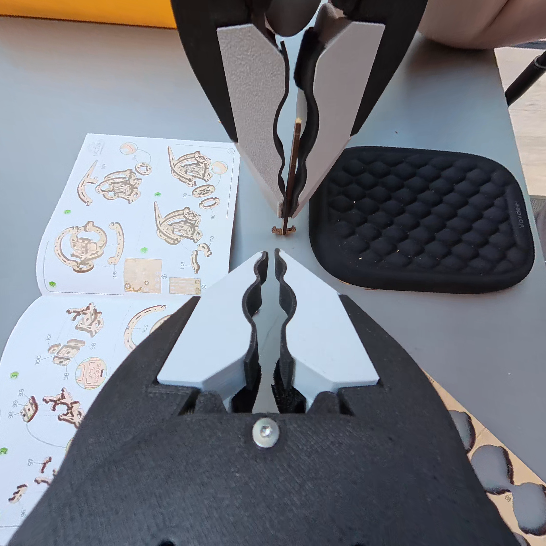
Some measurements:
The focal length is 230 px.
<question>At what distance from the camera does the surface at [522, 50] appear? Reply in plain English.</question>
<answer>I'd estimate 1.300 m.</answer>
<question>How much more distant from the viewpoint is the surface at [495, 34] than the surface at [265, 78]? Reply in plain English.</question>
<answer>0.133 m behind.</answer>
<question>From the camera, how far is the surface at [71, 343]? Reply in plain English.</question>
<answer>That's 0.155 m.</answer>
<question>nearer the camera? the surface at [6, 473] or the surface at [510, 216]
Reply in plain English.</question>
<answer>The surface at [6, 473], I think.</answer>
<question>Find the real distance, not the image one, between the surface at [265, 78] and the surface at [522, 50]. Reply in plain English.</question>
<answer>Close to 2.205 m.</answer>
<question>Estimate depth: the surface at [427, 265]. Reply in plain English.</question>
<answer>I'd estimate 0.175 m.</answer>
